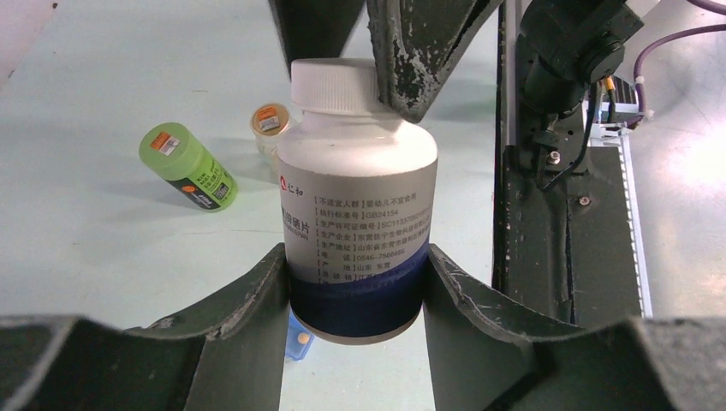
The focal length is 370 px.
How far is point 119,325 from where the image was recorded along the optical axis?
37.9cm

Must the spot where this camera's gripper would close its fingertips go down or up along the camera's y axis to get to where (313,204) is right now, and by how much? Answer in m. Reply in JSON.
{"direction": "up", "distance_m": 0.020}

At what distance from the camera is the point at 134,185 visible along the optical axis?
0.447m

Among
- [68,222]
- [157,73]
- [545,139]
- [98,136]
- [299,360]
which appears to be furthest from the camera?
[157,73]

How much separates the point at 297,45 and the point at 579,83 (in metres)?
0.337

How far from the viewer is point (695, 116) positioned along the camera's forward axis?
40.8 cm

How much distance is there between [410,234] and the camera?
4.30 inches

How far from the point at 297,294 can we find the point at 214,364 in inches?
2.30

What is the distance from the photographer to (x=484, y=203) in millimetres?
393

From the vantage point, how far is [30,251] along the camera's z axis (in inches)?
16.80

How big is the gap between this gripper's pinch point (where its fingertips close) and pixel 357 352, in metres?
0.231

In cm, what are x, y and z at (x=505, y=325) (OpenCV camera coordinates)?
(2.7, 2.4, 7.2)

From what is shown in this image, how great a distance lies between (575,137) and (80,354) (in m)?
0.453

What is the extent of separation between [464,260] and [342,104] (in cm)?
30.9

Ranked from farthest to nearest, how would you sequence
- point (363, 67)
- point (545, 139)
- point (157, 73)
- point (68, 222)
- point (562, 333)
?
point (157, 73) → point (68, 222) → point (545, 139) → point (363, 67) → point (562, 333)

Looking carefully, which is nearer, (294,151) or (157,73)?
(294,151)

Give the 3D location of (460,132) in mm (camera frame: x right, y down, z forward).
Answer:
(111, -86, 431)

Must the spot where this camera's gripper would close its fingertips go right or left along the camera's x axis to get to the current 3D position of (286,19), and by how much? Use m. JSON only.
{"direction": "left", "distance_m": 0.025}

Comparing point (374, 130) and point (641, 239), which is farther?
point (641, 239)

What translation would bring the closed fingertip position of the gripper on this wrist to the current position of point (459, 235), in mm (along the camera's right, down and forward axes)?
(99, 12, 233)

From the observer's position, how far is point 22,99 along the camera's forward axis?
52.8 centimetres

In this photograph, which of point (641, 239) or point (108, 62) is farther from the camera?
point (108, 62)

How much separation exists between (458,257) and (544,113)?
0.191 m

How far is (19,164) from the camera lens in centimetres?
48.1

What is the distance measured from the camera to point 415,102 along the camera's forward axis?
3.59 inches

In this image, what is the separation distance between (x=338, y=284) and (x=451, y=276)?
33 millimetres

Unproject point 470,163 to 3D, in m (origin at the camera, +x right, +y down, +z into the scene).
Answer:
(0.117, -0.047, 0.413)
